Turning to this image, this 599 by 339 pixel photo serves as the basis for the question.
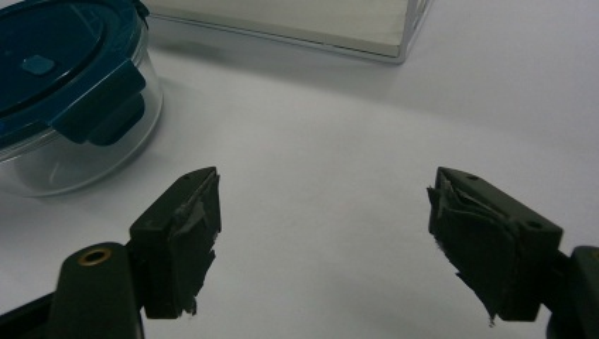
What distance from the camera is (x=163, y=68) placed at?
0.267 metres

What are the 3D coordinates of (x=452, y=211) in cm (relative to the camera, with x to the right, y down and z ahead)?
(4.1, 1.1, 8.2)

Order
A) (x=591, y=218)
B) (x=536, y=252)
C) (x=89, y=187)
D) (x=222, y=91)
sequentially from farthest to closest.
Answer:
(x=222, y=91)
(x=89, y=187)
(x=591, y=218)
(x=536, y=252)

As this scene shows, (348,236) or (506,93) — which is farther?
(506,93)

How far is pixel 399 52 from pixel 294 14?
0.098m

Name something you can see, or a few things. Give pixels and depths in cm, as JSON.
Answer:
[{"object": "basket", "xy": [318, 27], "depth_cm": 24.6}, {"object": "container", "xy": [64, 106], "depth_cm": 14.4}]

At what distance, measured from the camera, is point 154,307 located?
0.226 feet

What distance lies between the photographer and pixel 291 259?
0.528 feet

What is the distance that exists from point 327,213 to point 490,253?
10.6cm

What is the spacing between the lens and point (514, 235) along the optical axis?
0.064 meters

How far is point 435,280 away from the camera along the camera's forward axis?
146 millimetres

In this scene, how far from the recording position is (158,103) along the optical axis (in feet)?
0.770

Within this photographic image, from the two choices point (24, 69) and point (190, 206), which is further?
point (24, 69)

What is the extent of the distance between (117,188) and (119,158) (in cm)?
2.0

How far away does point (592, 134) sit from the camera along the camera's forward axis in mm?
180

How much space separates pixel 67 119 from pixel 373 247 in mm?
162

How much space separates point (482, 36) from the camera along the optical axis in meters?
0.238

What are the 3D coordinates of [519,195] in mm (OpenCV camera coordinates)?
(119, 14, 164)
